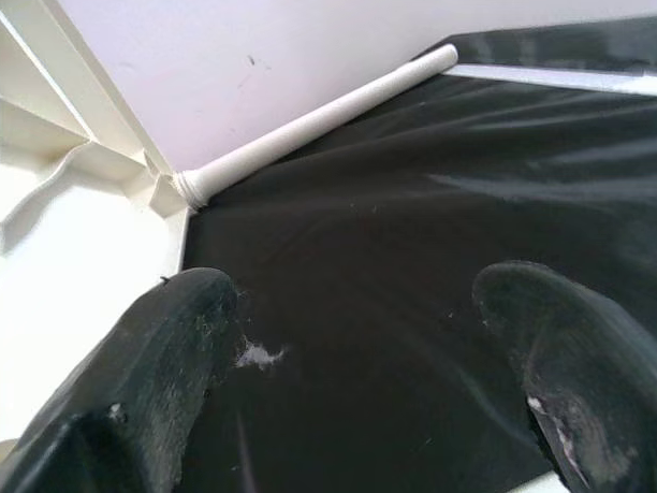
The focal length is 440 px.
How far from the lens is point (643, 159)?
0.317 m

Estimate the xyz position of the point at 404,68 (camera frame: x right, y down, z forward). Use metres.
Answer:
(0.121, -0.285, 0.695)

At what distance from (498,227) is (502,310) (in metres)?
0.244

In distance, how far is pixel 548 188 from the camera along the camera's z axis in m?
0.335

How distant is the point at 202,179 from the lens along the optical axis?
0.619 meters

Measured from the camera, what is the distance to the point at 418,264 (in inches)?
12.52

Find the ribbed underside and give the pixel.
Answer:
[45,153]

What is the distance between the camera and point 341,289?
33.0 cm

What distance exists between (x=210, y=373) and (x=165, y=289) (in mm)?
19

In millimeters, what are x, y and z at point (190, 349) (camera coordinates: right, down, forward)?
(-24, 18, 74)

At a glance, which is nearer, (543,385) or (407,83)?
(543,385)

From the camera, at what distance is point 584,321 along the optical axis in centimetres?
6.8

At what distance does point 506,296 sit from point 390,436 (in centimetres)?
13.8

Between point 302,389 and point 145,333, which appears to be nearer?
point 145,333

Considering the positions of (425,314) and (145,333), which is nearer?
(145,333)

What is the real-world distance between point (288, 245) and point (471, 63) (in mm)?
497

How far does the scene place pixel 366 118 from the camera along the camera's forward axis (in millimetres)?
674

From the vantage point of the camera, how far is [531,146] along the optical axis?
1.307ft
